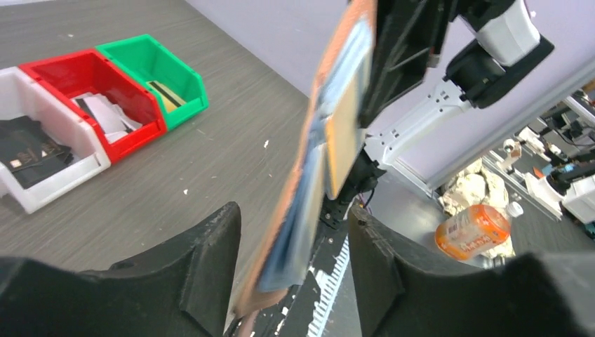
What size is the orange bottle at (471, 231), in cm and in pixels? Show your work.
Physical size ≈ 20.5 cm
Edges: (439, 247), (521, 207)
Apparent size = √((521 − 439)² + (247 − 207)²) = 91 px
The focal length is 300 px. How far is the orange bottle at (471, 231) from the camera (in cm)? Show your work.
Distance from the camera = focal length × physical size / apparent size = 300 × 20.5 / 91 = 67.6 cm
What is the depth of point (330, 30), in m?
0.810
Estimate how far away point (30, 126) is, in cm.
45.3
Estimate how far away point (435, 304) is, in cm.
5.4
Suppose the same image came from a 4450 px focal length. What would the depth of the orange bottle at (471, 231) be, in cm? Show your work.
Distance from the camera = focal length × physical size / apparent size = 4450 × 20.5 / 91 = 1002.5 cm
